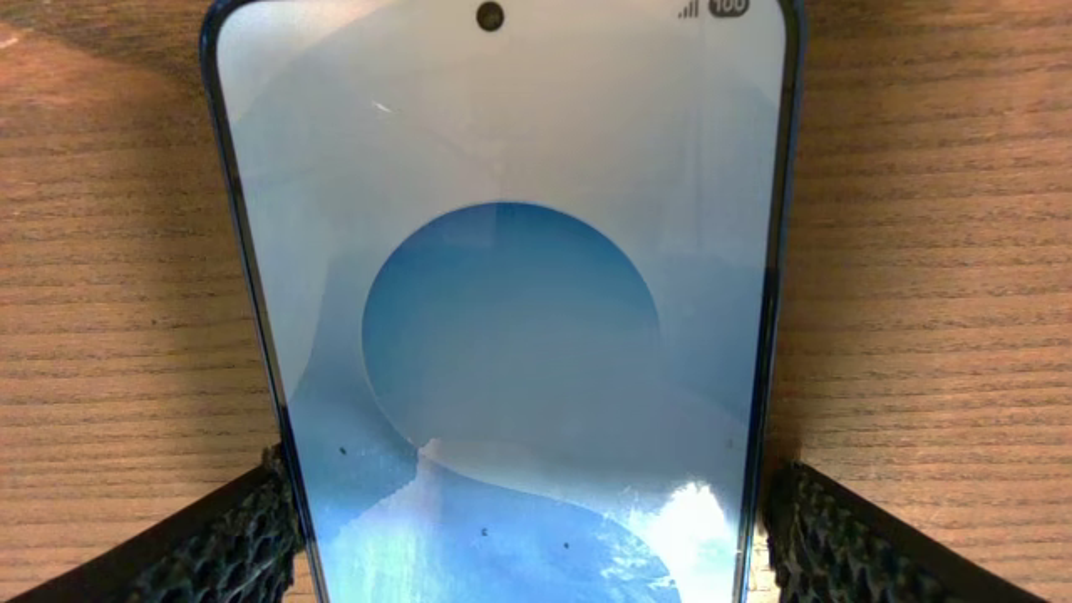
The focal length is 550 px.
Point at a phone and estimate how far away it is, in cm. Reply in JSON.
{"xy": [508, 158], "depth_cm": 7.3}
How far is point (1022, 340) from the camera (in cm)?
8.6
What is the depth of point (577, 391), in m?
0.08
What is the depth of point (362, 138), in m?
0.07
